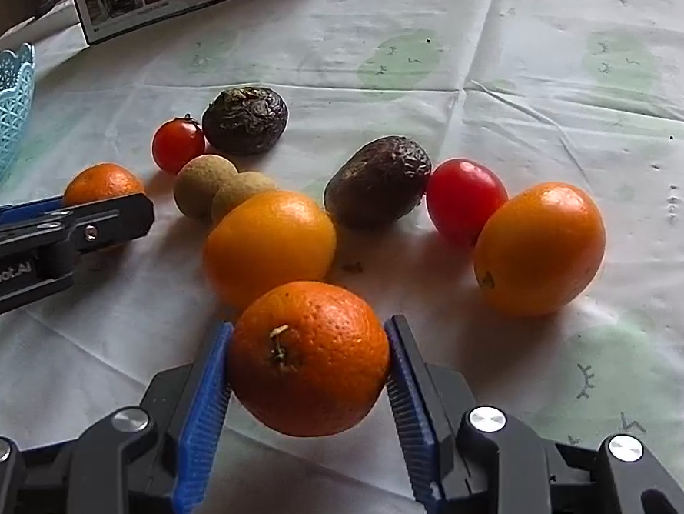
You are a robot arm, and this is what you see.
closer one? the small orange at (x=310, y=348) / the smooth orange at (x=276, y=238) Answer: The small orange
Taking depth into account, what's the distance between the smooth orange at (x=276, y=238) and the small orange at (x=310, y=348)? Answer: About 5.1 centimetres
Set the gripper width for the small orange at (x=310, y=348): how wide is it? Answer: About 3.6 centimetres
